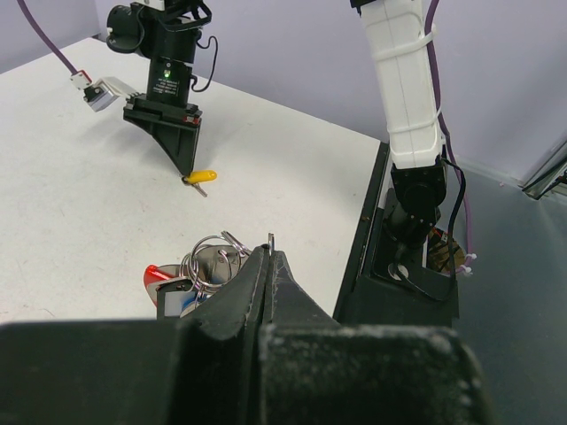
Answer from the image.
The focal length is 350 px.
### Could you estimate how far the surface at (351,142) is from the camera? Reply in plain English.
Its depth is about 0.694 meters.

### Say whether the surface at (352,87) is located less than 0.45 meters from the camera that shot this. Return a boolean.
false

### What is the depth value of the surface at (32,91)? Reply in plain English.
Close to 0.612 meters.

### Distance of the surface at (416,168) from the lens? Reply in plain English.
0.423 meters from the camera.

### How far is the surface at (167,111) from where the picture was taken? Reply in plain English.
I'd say 0.462 meters.

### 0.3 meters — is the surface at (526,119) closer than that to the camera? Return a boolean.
false

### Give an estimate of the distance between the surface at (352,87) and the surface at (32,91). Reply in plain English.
My estimate is 0.599 meters.

